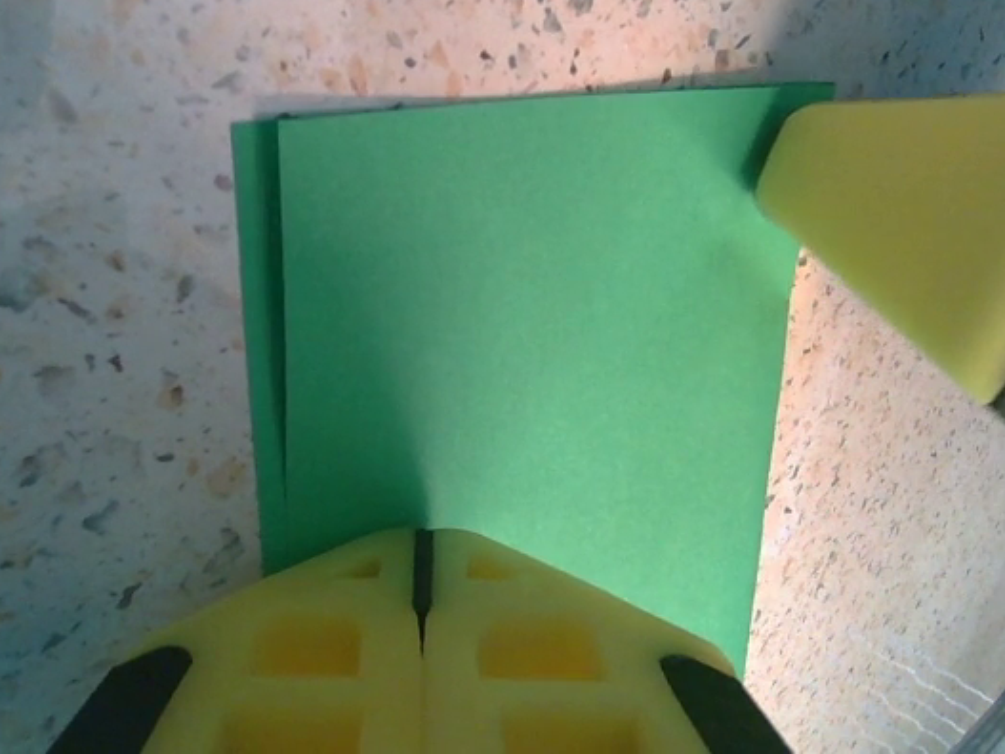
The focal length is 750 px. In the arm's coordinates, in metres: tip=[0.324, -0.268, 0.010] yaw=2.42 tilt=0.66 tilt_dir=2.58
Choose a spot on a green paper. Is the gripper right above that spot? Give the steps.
Green paper: pixel (534, 287)
Spot straight below the gripper: (413, 558)
Error right in the picture ≈ 0.017 m
Error up in the picture ≈ 0.034 m
Picture right, in the arm's axes = (cos(yaw), sin(yaw)) = (cos(2.42), sin(2.42)) = (-0.751, 0.661)
Picture up, in the arm's axes = (-sin(yaw), cos(yaw)) = (-0.661, -0.751)
Move = error right * picture right + error up * picture up = 0.017 * (-0.751, 0.661) + 0.034 * (-0.661, -0.751) = (-0.035, -0.014) m
Target = tip + move = (0.324, -0.268) + (-0.035, -0.014) = (0.289, -0.282) m
Distance to move = sqrt((-0.035)^2 + (-0.014)^2) = 0.038 m
Lined up (within 0.02 m)? 0.038 >= 0.02, so no
